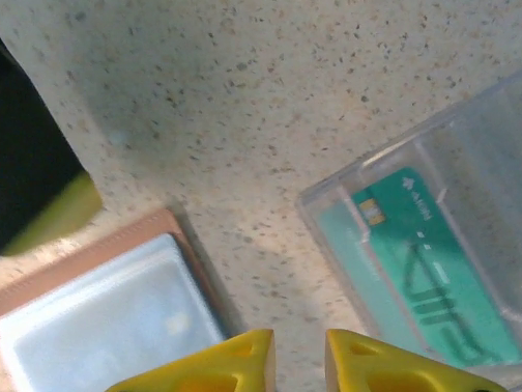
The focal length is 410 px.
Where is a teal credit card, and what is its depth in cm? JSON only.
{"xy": [434, 292], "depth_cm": 17.0}
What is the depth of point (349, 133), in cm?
20.0
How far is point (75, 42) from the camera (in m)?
0.202
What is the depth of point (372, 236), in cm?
18.0
